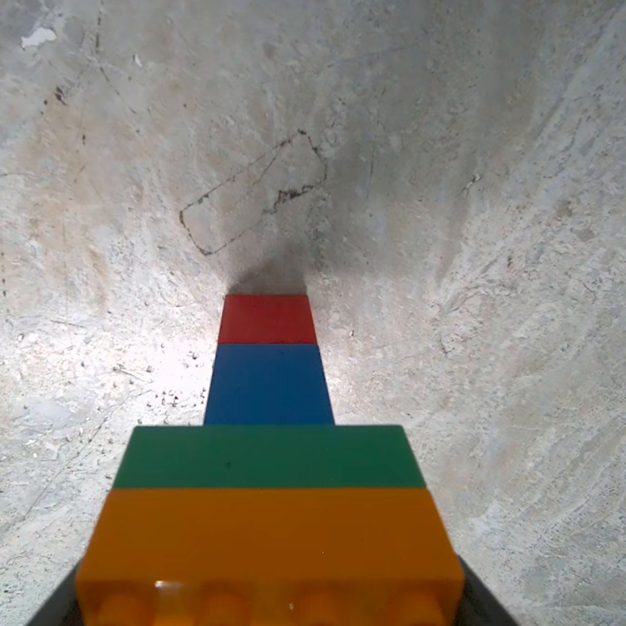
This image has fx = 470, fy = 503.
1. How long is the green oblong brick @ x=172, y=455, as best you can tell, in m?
Probably 0.062 m.
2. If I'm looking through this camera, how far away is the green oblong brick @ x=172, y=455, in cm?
About 10.0 cm from the camera.
